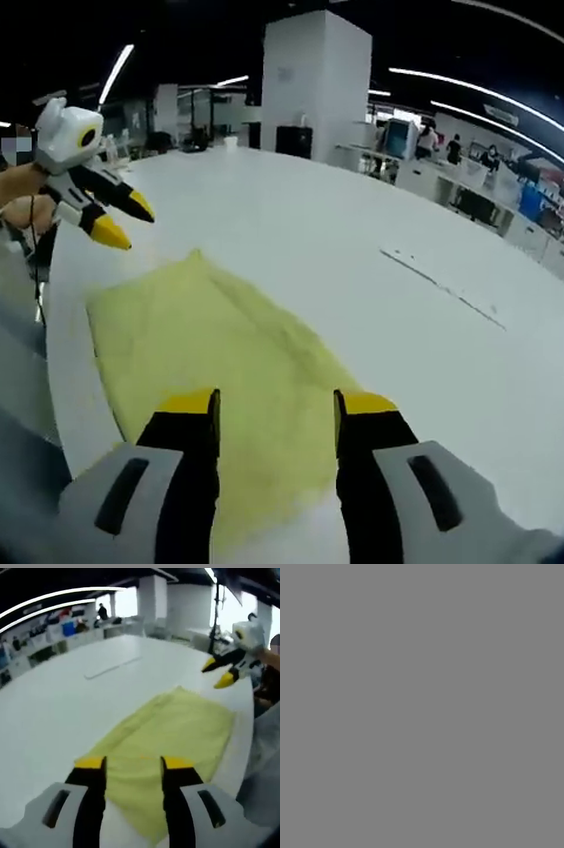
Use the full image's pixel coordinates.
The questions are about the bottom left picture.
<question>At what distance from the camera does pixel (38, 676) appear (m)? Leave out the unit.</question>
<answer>0.508</answer>
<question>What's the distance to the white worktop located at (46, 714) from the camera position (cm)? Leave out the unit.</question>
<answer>30.6</answer>
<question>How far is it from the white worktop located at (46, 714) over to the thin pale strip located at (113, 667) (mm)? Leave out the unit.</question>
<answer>339</answer>
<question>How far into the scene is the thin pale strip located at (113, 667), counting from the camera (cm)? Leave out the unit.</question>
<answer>51.8</answer>
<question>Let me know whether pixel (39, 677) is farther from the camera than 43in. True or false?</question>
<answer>False</answer>
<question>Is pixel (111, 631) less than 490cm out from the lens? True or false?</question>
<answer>True</answer>
